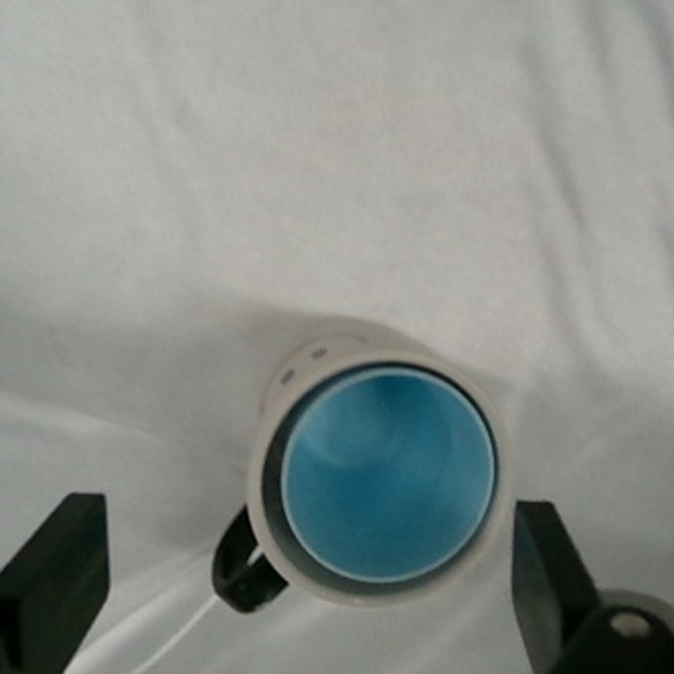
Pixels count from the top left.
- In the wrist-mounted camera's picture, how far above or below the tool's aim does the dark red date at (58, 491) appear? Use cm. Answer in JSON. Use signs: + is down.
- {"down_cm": null}
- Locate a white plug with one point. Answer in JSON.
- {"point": null}
